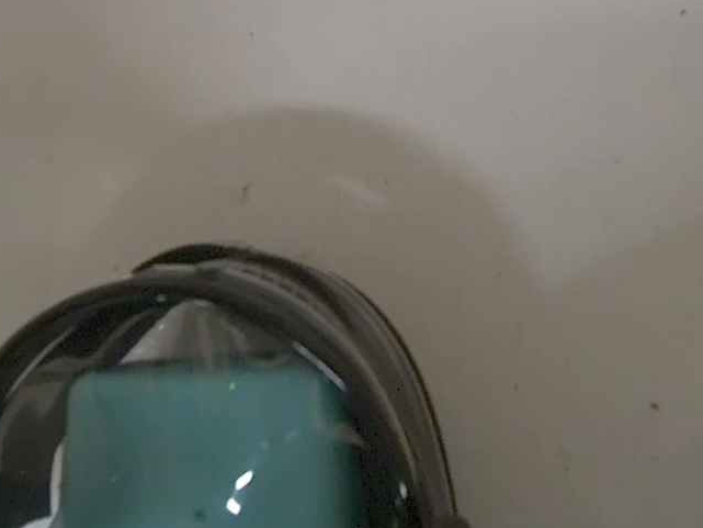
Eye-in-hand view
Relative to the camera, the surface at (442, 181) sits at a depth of 0.128 m.
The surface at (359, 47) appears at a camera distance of 0.133 m.
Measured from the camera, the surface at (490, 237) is 0.125 m away.
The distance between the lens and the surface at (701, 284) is 0.113 m.
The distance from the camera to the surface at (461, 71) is 0.126 m.
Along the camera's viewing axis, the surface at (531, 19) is 0.121 m out.
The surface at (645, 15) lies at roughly 0.114 m from the camera.
